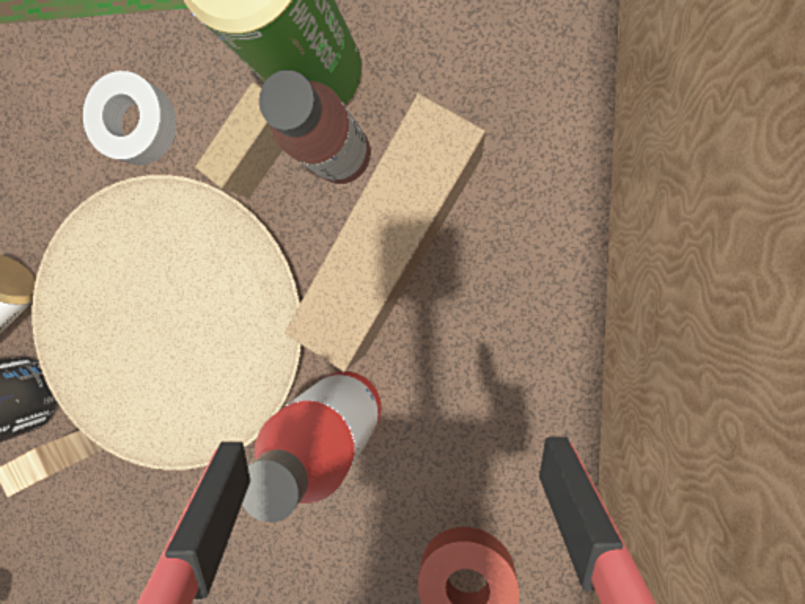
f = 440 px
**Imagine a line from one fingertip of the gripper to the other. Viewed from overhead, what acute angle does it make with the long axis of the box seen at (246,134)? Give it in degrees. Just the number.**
51

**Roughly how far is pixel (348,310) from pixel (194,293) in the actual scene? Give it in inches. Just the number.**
6.0

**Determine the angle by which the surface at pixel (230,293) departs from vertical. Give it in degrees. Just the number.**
90

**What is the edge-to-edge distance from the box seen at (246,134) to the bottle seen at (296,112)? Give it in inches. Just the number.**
0.6

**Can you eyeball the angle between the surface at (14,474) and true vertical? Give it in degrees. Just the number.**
90

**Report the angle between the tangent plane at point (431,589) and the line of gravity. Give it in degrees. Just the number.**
90

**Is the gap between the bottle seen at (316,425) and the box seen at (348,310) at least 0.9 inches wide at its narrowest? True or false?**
false

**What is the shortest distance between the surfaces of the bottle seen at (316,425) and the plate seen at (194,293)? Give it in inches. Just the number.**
0.6

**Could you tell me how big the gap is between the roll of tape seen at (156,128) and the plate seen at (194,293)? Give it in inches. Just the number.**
0.6

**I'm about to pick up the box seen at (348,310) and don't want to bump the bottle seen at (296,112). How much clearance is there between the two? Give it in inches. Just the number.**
0.9

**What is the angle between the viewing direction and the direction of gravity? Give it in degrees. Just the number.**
9

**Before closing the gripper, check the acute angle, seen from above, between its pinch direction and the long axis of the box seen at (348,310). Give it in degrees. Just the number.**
59

